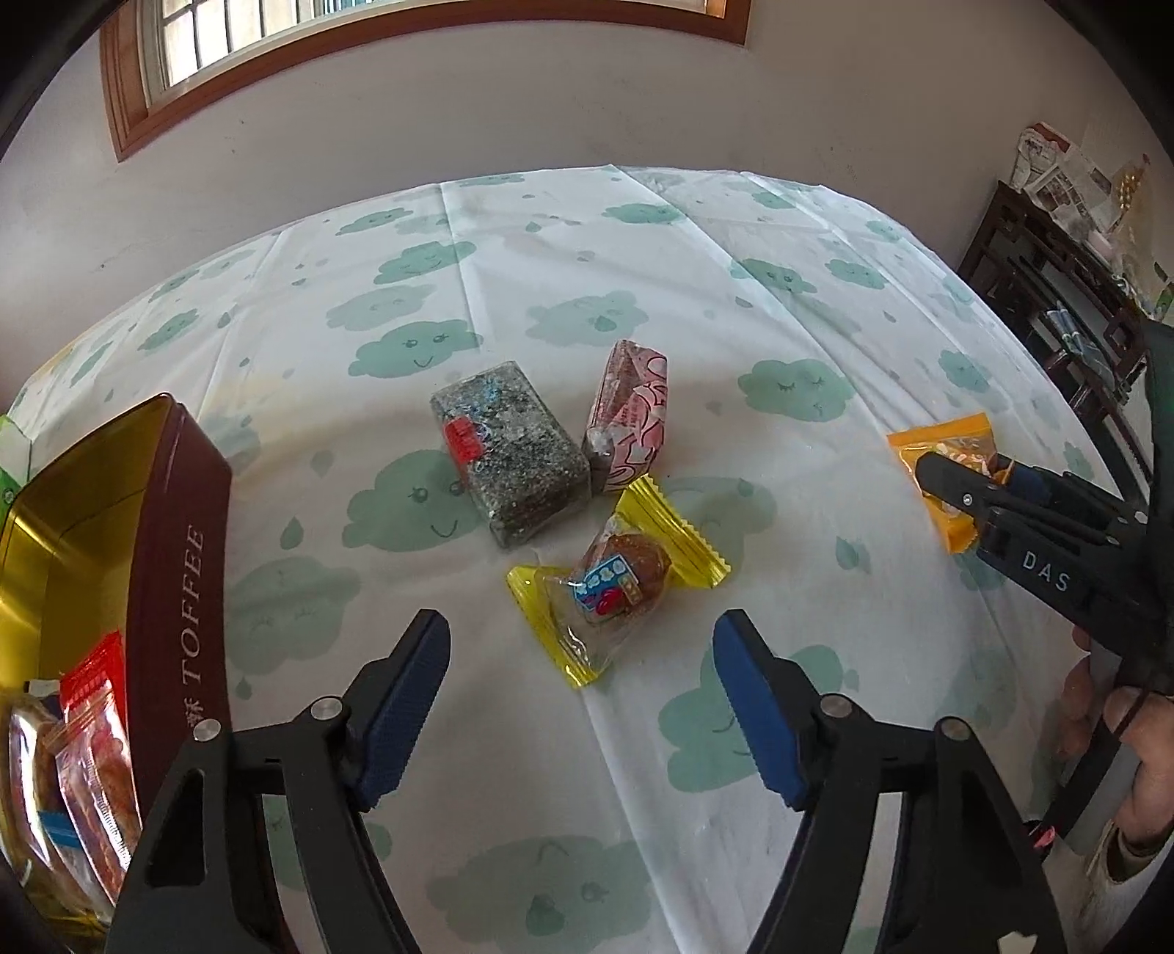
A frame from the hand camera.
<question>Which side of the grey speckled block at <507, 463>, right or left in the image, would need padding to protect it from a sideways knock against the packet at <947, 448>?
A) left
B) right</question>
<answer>B) right</answer>
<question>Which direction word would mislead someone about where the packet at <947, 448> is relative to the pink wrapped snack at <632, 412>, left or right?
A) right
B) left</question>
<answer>B) left</answer>
